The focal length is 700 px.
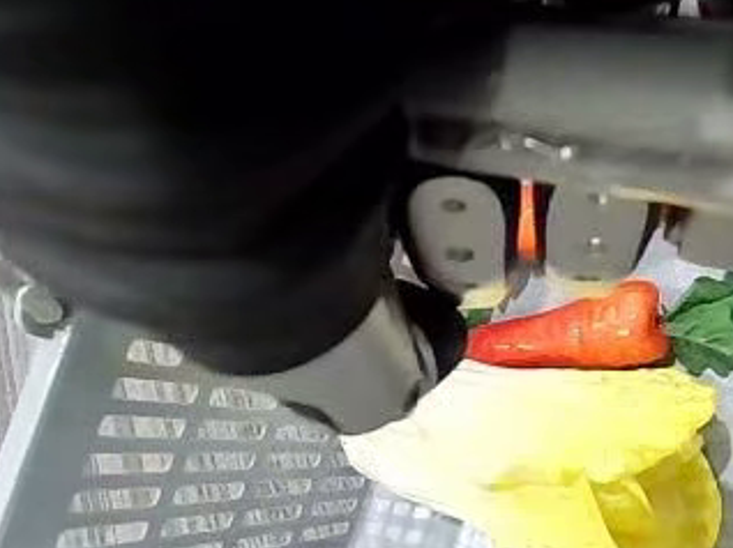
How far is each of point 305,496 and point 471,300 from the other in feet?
0.967

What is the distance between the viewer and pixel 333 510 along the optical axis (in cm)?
39.3

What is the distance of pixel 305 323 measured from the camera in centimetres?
8.2

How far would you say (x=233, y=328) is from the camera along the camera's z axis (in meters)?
0.078

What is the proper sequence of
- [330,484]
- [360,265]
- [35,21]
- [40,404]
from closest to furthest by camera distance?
[35,21] < [360,265] < [40,404] < [330,484]

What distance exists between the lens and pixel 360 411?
103 millimetres

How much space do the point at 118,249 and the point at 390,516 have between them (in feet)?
1.201

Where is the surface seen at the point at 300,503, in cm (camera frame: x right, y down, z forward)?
(-3.4, 12.3, 37.4)

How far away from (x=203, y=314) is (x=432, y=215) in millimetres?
34

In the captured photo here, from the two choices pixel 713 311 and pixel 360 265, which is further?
pixel 713 311

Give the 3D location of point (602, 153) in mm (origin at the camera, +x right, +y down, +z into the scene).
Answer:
(23, -12, 65)

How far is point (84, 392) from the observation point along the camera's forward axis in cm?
27.7

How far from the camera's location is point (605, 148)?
65mm

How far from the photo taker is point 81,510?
29.5 cm

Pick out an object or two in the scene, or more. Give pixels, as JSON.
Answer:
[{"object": "orange carrot", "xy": [565, 330]}, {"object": "yellow leafy vegetable", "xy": [561, 473]}]

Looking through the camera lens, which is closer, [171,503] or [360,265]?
[360,265]

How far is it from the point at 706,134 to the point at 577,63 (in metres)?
0.014

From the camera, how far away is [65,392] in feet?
0.899
